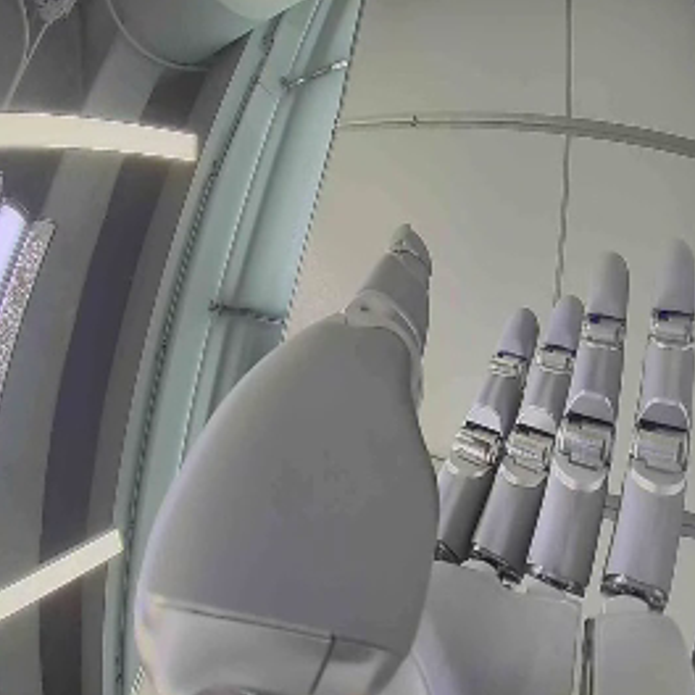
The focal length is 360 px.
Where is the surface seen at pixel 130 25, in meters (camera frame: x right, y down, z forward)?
(-1.252, -1.421, 1.516)

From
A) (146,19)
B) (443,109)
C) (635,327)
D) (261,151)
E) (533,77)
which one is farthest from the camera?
(261,151)

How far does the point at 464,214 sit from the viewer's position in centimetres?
96.9

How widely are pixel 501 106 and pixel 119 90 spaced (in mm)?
2061

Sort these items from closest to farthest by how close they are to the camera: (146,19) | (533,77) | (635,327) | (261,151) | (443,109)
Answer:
(635,327)
(533,77)
(443,109)
(146,19)
(261,151)

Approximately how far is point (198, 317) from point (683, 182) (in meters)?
2.243

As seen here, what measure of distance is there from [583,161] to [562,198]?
0.366 feet

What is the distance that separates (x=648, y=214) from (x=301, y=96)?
1.942m

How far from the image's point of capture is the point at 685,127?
611mm

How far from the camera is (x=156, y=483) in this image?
1.929 metres

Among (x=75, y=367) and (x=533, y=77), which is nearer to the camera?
(x=533, y=77)

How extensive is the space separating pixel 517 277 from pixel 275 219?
143.5 cm

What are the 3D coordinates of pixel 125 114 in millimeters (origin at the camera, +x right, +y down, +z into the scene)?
(-1342, -1091, 1758)

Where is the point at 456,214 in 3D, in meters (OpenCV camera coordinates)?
(0.314, -0.314, 0.984)

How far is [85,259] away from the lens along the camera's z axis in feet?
5.751

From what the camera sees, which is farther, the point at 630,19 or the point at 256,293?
the point at 256,293

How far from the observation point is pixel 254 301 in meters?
1.934

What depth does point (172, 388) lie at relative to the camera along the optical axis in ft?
6.439

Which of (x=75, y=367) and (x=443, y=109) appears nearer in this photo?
(x=443, y=109)

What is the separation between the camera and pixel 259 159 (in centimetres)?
211.1

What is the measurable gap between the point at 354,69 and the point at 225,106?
0.949 m

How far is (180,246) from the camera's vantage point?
184.7 cm

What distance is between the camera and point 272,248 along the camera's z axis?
1.912 metres
